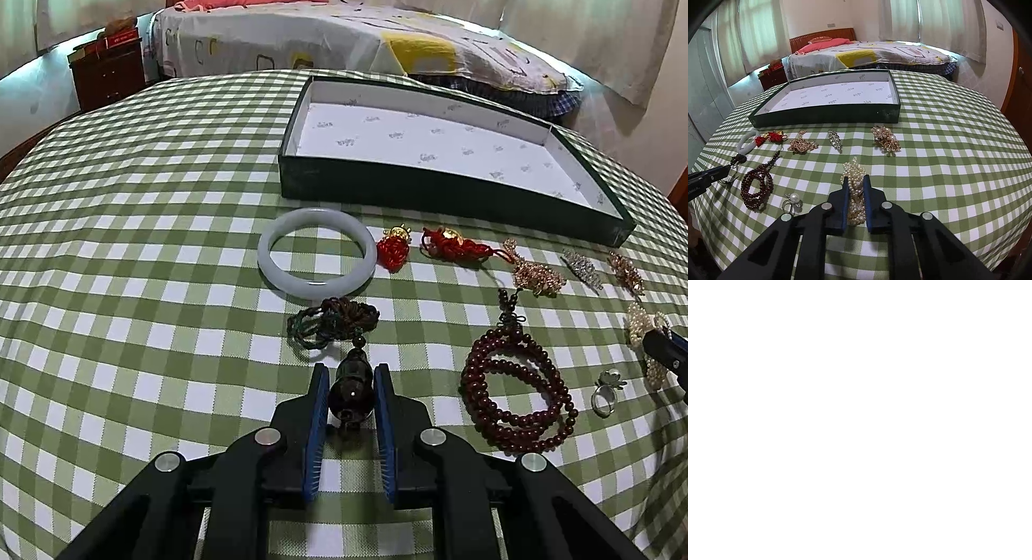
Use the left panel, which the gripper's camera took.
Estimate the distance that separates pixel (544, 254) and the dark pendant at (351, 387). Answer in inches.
about 7.7 inches
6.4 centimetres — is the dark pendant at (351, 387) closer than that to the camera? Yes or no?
no
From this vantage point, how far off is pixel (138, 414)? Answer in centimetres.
about 12.0 centimetres
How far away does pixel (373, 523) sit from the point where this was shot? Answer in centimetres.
about 10.4 centimetres
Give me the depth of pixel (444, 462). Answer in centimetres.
about 6.2 centimetres
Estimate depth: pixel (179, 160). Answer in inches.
about 9.9 inches
